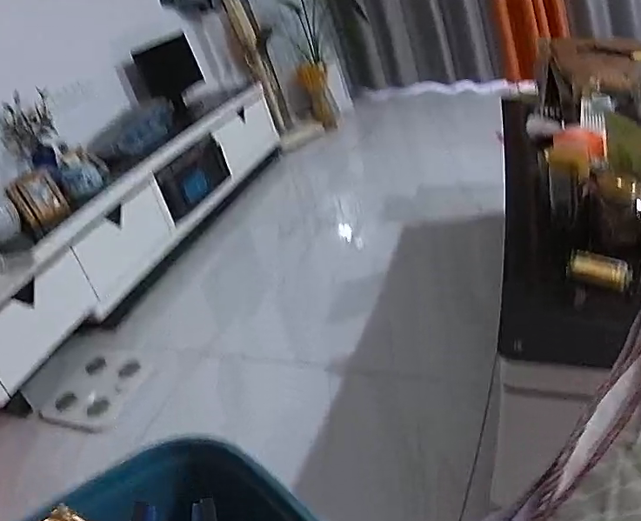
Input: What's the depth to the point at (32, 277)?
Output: about 139.4 centimetres
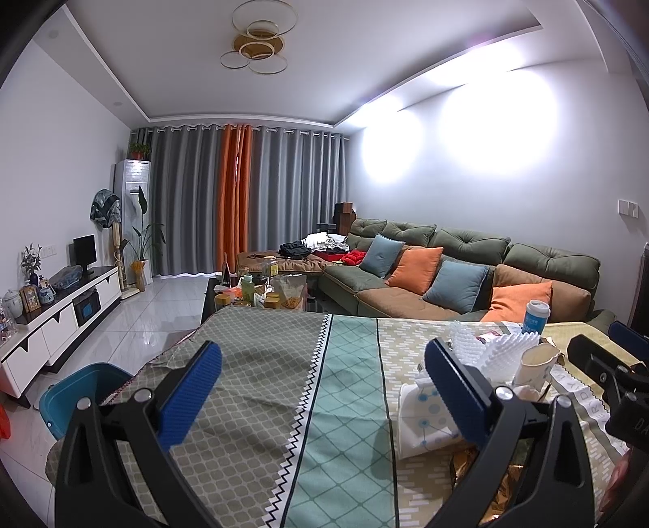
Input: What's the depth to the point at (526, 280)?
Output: about 111.2 centimetres
